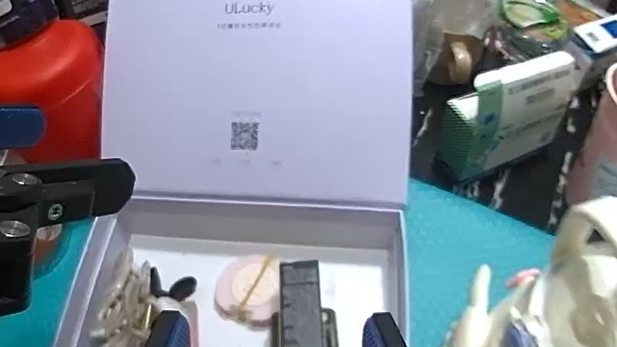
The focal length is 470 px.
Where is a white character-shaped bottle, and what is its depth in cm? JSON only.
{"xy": [579, 333], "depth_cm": 15.5}
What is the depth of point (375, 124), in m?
0.299
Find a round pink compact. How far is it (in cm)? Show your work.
Pixel: (248, 289)
Endpoints: (245, 324), (248, 257)
Span in pixels = sqrt((248 - 245)**2 + (324 - 257)**2) = 67 px
Actual span ~ 5.0 cm
Distance from the camera = focal length * actual span / span in pixels = 470 * 5.0 / 67 = 35.1 cm
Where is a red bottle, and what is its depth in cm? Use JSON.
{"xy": [47, 83], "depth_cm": 29.2}
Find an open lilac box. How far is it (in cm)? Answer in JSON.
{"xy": [364, 276], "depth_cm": 33.8}
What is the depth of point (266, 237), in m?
0.354
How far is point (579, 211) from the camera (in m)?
0.160
